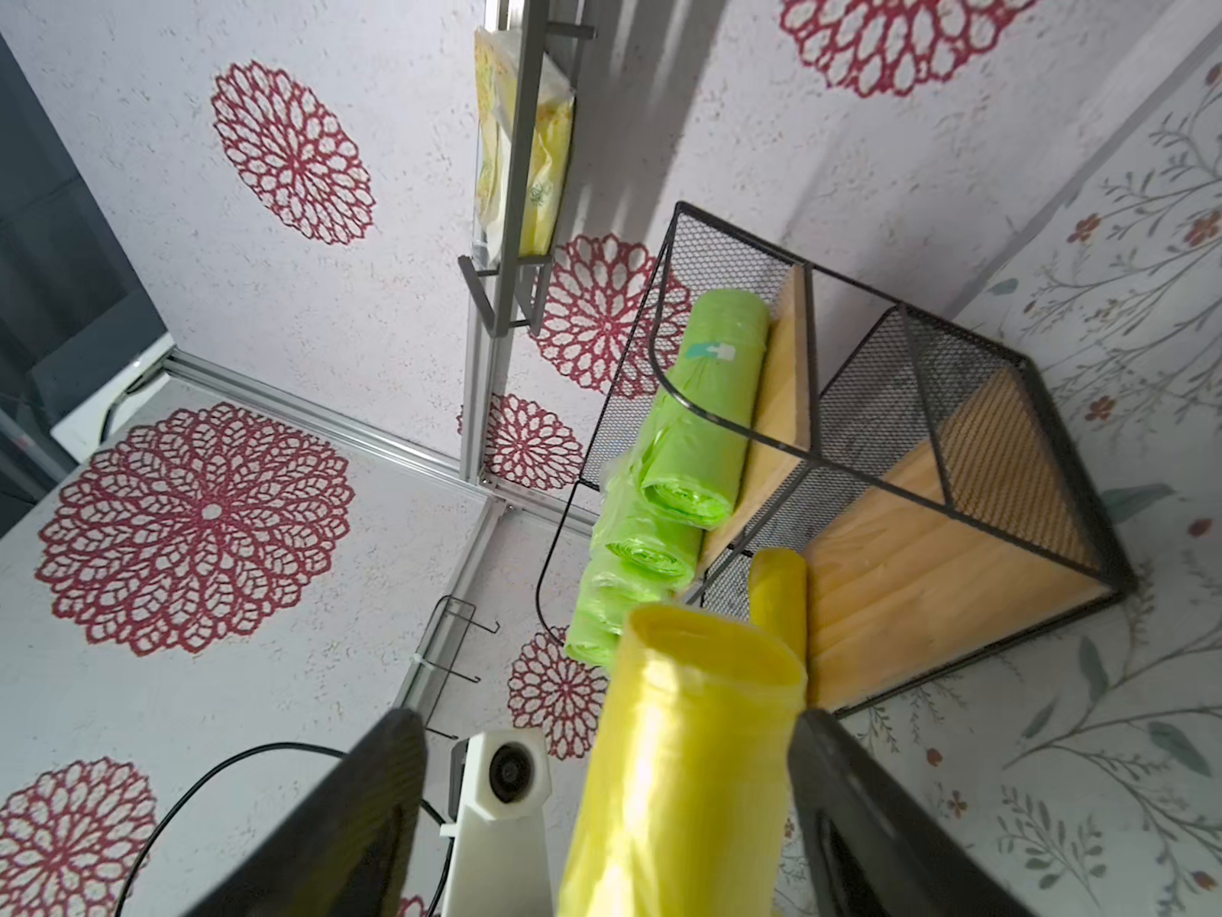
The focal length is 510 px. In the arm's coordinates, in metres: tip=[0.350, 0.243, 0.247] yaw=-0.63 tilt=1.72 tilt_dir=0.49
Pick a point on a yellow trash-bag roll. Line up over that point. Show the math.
Yellow trash-bag roll: at (684, 804)
Where the gripper would land: right of the picture
Gap right in the picture ~ -0.023 m
Gap up in the picture ~ 0.033 m
Picture right, in the arm's axes = (cos(yaw), sin(yaw)) = (cos(-0.63), sin(-0.63)) = (0.808, -0.589)
Picture up, in the arm's axes = (-sin(yaw), cos(yaw)) = (0.589, 0.808)
Move = gap right * picture right + gap up * picture up = -0.023 * (0.808, -0.589) + 0.033 * (0.589, 0.808) = (0.001, 0.040) m
Target = tip + move = (0.350, 0.243) + (0.001, 0.040) = (0.351, 0.283) m
Distance to move = sqrt(0.001**2 + 0.040**2) = 0.040 m
Lined up to begin with (within 0.02 m)? 0.040 >= 0.02, so no
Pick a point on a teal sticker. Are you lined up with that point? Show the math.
Teal sticker: at (715, 351)
Where the gripper would land: right of the picture
Gap right in the picture ~ 0.120 m (as if seen from straight overhead; perspective puts the point's pixel left of the landing spot)
Gap up in the picture ~ 0.200 m
Picture right, in the arm's axes = (cos(yaw), sin(yaw)) = (cos(-0.63), sin(-0.63)) = (0.808, -0.589)
Picture up, in the arm's axes = (-sin(yaw), cos(yaw)) = (0.589, 0.808)
Move = gap right * picture right + gap up * picture up = 0.120 * (0.808, -0.589) + 0.200 * (0.589, 0.808) = (0.215, 0.091) m
Target = tip + move = (0.350, 0.243) + (0.215, 0.091) = (0.565, 0.334) m
Distance to move = sqrt(0.215**2 + 0.091**2) = 0.233 m
Lined up (within 0.02 m)? 0.233 >= 0.02, so no
